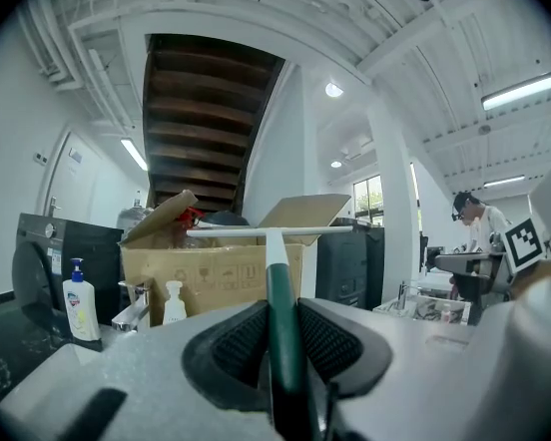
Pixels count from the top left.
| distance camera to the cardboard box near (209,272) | 0.35 meters |
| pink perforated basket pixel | no pink perforated basket in view |
